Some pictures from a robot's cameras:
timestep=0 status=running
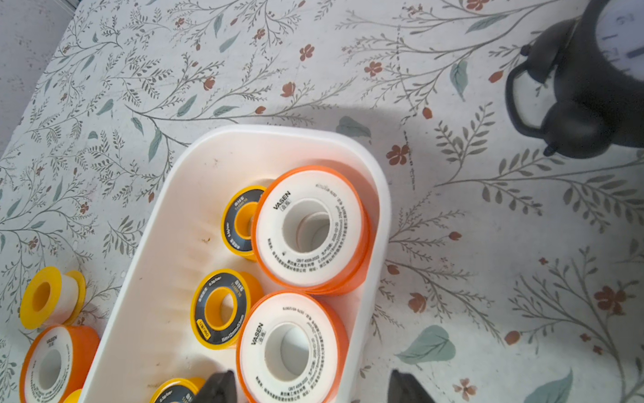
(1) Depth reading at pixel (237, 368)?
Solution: 19.0 cm
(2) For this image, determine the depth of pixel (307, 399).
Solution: 17.1 cm
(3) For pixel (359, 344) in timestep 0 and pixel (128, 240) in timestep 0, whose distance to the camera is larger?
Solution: pixel (128, 240) in timestep 0
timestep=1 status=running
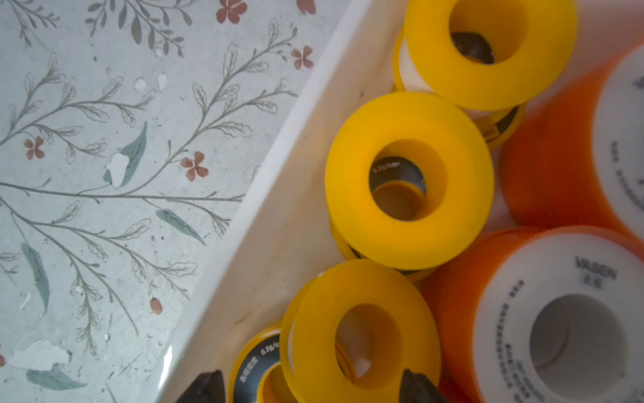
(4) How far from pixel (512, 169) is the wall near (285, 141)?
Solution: 11.0 cm
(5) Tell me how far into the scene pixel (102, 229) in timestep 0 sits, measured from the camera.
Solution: 32.8 cm
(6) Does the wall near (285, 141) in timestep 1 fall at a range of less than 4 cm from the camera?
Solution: no
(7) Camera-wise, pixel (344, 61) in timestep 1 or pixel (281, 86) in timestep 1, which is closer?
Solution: pixel (344, 61) in timestep 1
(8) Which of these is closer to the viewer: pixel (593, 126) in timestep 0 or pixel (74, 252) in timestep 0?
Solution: pixel (593, 126) in timestep 0
